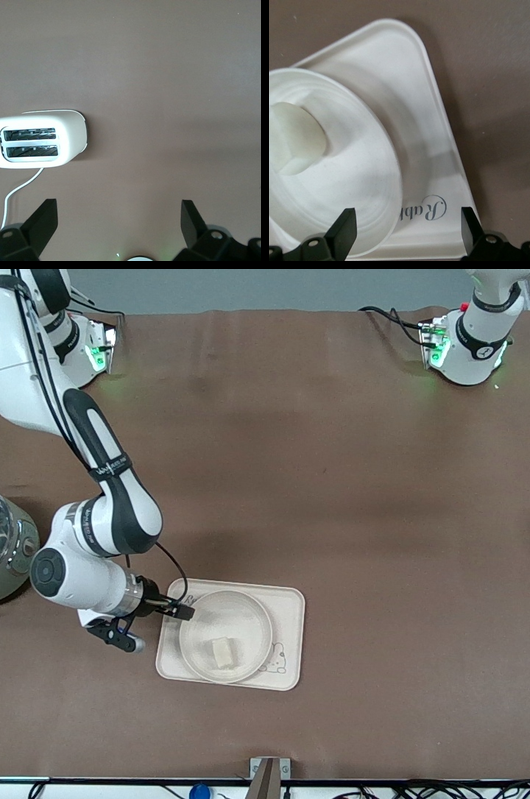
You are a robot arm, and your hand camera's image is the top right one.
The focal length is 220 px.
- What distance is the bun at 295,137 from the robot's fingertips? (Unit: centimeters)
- Approx. 13.0 centimeters
